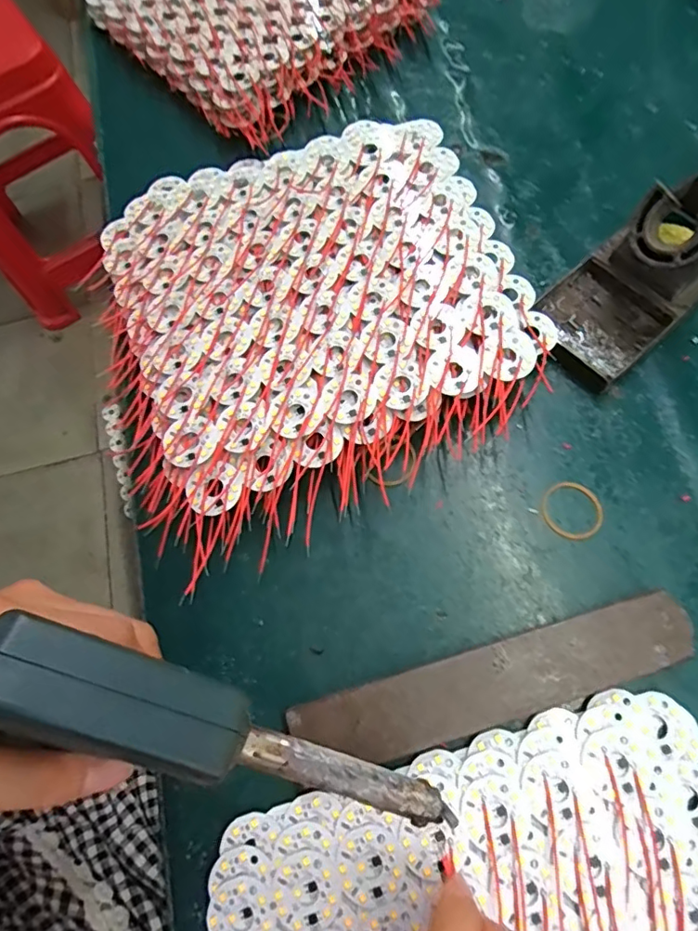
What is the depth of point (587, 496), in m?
0.29
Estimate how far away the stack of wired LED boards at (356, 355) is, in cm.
32.9
